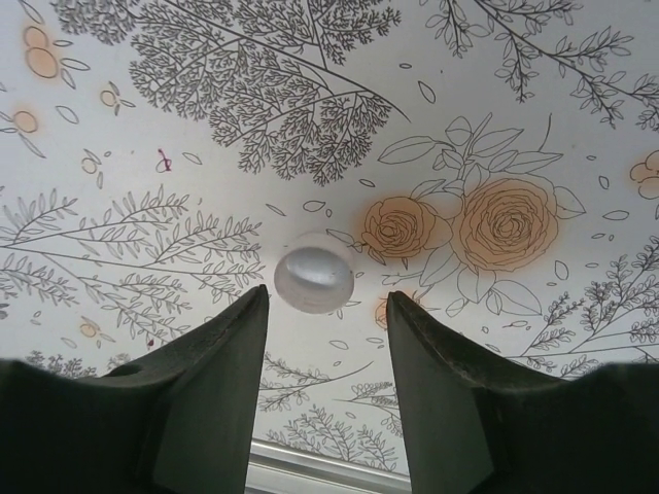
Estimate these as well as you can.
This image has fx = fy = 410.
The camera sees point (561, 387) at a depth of 4.2 cm.
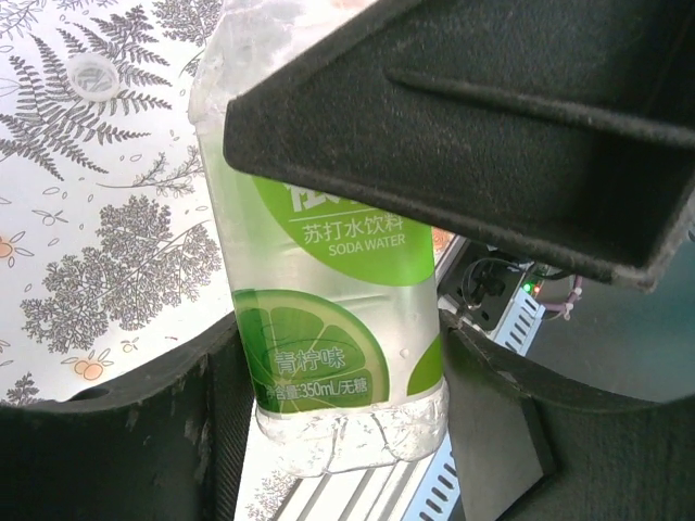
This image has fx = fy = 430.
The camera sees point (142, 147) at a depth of 31.7 cm.
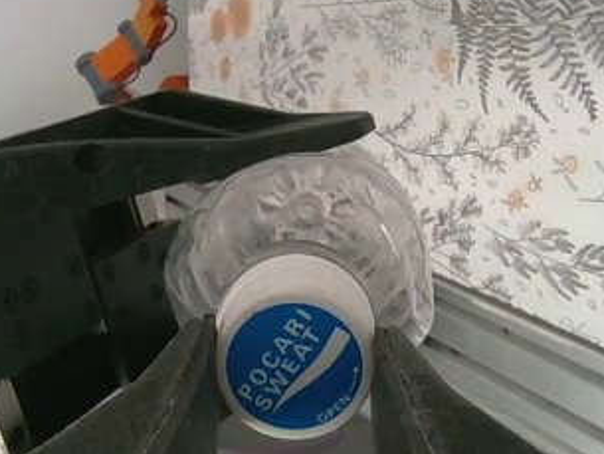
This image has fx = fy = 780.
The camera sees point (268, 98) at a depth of 64.3 cm.
